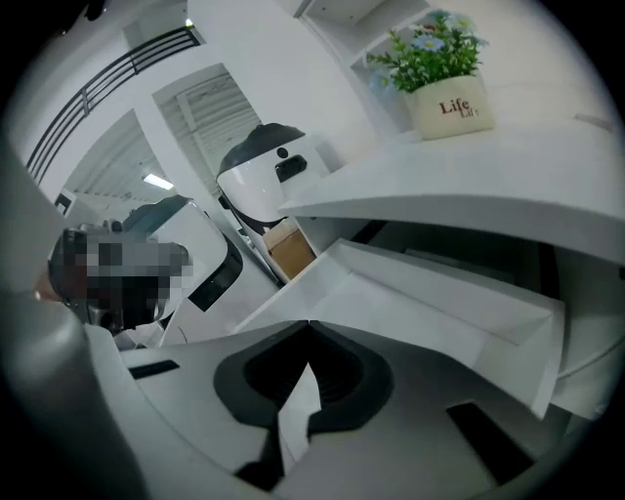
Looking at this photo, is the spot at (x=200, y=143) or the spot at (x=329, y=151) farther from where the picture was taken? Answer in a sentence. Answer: Between the spot at (x=329, y=151) and the spot at (x=200, y=143), the one that lies farther from the camera is the spot at (x=200, y=143).
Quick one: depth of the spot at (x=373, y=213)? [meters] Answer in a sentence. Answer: The photo places the spot at (x=373, y=213) at a depth of 0.081 m.
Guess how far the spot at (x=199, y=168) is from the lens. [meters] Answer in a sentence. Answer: The photo places the spot at (x=199, y=168) at a depth of 2.883 m.
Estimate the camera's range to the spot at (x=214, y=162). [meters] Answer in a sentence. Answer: Measured from the camera, the spot at (x=214, y=162) is 3.298 m away.
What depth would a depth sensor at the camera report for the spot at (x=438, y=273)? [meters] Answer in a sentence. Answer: In this image, the depth of the spot at (x=438, y=273) is roughly 0.133 m.
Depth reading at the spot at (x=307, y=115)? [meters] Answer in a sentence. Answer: The spot at (x=307, y=115) is at a depth of 0.728 m.
